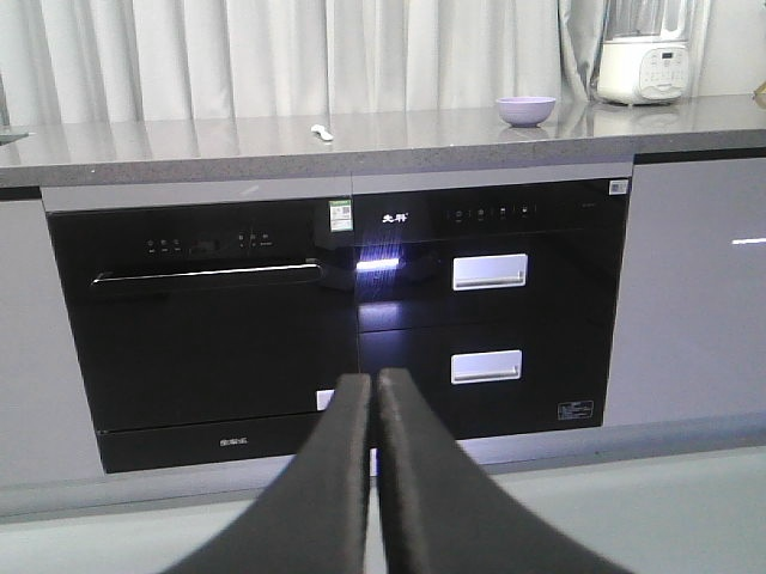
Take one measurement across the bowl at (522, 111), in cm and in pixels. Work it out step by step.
Real span ≈ 11.4 cm
Opposite edges: (498, 111), (551, 111)
Span in the image = 551 - 498 = 53 px
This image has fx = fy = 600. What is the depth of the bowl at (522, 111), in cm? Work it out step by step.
Distance = focal length · real span / span in the image = 600 · 11.4 / 53 = 129.1 cm
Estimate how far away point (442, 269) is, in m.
1.28
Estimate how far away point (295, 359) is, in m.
1.31
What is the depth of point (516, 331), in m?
1.36
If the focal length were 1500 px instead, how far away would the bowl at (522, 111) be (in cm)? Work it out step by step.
Distance = focal length · real span / span in the image = 1500 · 11.4 / 53 = 322.6 cm
